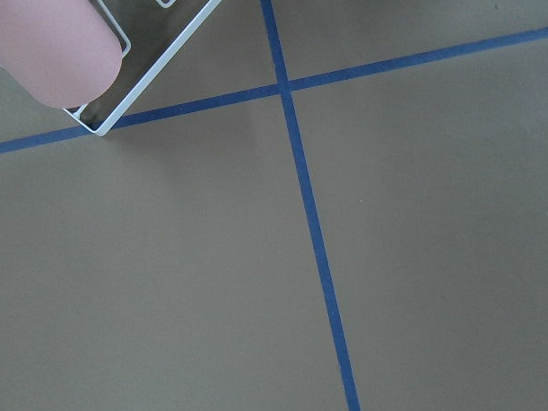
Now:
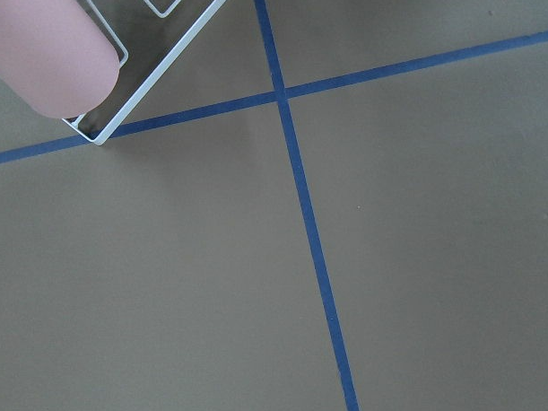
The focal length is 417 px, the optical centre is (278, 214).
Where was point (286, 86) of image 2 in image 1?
[290, 79]
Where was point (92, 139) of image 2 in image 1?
[94, 130]
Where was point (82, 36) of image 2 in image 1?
[85, 25]
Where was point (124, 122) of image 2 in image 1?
[126, 113]
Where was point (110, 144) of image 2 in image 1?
[112, 135]
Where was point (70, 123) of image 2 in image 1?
[71, 113]
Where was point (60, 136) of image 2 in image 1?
[61, 127]
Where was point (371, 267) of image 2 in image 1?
[373, 262]
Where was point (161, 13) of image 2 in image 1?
[164, 4]
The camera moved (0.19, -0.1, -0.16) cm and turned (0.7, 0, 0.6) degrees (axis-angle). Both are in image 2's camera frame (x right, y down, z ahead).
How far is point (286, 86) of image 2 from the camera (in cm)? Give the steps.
Match in image 1: (290, 79)
Lens distortion: small
With the camera's turn undone = (290, 79) rotated by (-0.7, 0, -0.6) degrees = (289, 84)
Shift in x = 289 − 286 = 3 px, too small to triangulate
Depth ≈ 37.9 cm
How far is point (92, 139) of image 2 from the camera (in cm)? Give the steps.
Match in image 1: (94, 130)
Lens distortion: small
With the camera's turn undone = (94, 130) rotated by (-0.7, 0, -0.6) degrees = (94, 137)
Shift in x = 94 − 92 = 2 px, too small to triangulate
Depth ≈ 37.4 cm
